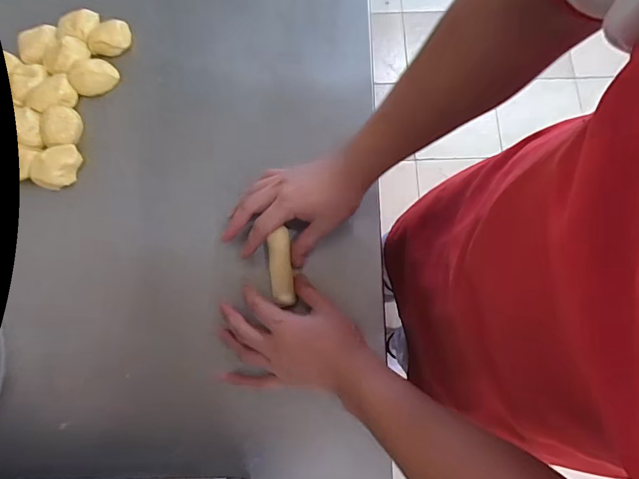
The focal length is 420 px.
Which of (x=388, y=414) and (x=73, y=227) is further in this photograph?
(x=73, y=227)

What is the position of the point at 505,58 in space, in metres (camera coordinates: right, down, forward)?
(0.151, -0.146, 0.341)

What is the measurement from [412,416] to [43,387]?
1.358ft

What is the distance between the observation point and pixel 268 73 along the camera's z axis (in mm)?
586

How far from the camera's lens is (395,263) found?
2.218 feet

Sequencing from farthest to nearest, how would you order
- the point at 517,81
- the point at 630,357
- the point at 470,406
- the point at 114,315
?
1. the point at 114,315
2. the point at 470,406
3. the point at 517,81
4. the point at 630,357

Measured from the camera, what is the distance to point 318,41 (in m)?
0.595

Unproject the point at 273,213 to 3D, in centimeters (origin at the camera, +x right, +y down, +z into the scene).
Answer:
(-5.0, -2.9, 45.8)

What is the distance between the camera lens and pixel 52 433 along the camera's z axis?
0.467m

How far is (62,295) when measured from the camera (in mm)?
505

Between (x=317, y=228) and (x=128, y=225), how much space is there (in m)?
0.252

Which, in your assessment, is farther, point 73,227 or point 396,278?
point 396,278

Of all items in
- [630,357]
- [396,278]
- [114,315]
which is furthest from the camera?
[396,278]

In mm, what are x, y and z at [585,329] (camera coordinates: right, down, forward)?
(145, 49, 230)

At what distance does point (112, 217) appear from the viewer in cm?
53.5

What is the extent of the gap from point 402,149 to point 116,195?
1.200 ft

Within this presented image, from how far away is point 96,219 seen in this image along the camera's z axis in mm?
530

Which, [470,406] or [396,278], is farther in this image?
[396,278]

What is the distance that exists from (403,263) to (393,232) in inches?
3.52

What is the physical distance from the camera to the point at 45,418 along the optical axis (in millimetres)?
472

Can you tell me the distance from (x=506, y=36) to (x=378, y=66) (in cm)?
140.6

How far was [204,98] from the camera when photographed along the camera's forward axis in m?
0.576

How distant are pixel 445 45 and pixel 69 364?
51.6cm
